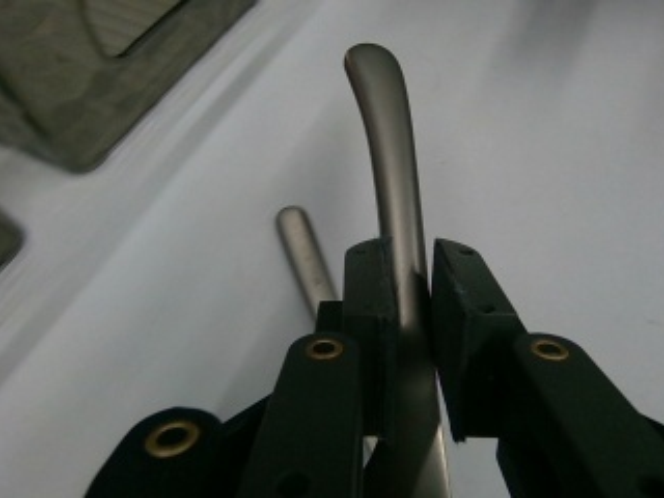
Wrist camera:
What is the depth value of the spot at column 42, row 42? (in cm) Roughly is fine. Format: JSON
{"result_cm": 16}

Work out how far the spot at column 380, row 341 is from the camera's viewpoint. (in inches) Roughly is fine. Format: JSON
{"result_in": 3}

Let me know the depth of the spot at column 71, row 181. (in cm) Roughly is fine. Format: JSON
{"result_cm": 20}

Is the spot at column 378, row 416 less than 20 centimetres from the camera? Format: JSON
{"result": true}

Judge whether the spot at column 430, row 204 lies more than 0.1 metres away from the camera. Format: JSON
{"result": true}

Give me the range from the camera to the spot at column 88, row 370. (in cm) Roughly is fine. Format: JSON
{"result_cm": 16}

